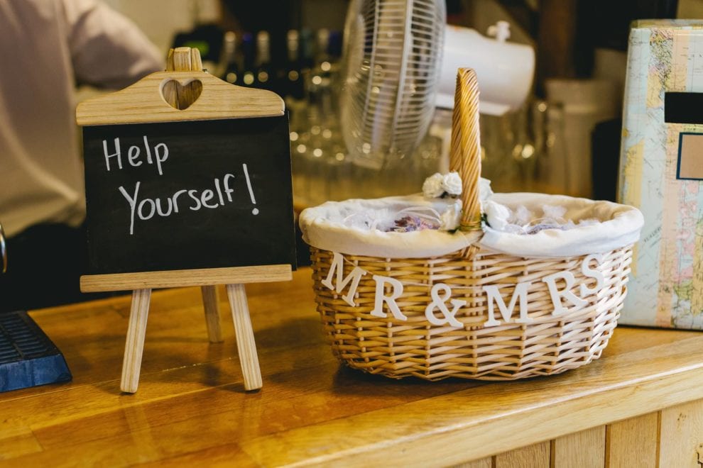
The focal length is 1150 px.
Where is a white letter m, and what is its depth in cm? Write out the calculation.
Position in the image: (344, 281)
Opposite edges: (333, 252), (355, 305)
Size in pixels = sqrt((355 - 333)^2 + (305 - 252)^2) = 57 px
Physical size ≈ 5.5 cm
Depth = focal length * physical size / size in pixels = 1150 * 5.5 / 57 = 111.0 cm
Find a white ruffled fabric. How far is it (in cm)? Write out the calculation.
Position in the image: (442, 244)
Opposite edges: (302, 230), (640, 227)
Size in pixels = sqrt((640 - 302)^2 + (230 - 227)^2) = 338 px
Physical size ≈ 32.2 cm
Depth = focal length * physical size / size in pixels = 1150 * 32.2 / 338 = 109.6 cm
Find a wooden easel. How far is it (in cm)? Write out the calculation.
Position in the image: (201, 107)
Opposite edges: (175, 50), (246, 388)
Size in pixels = sqrt((246 - 175)^2 + (388 - 50)^2) = 345 px
Physical size ≈ 33.7 cm
Depth = focal length * physical size / size in pixels = 1150 * 33.7 / 345 = 112.3 cm
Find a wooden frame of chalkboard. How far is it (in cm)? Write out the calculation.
Position in the image: (187, 198)
Opposite edges: (181, 47), (246, 388)
Size in pixels = sqrt((246 - 181)^2 + (388 - 47)^2) = 347 px
Physical size ≈ 33.9 cm
Depth = focal length * physical size / size in pixels = 1150 * 33.9 / 347 = 112.3 cm
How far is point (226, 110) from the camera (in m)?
1.112
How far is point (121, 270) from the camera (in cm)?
112.7
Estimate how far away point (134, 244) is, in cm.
112.6
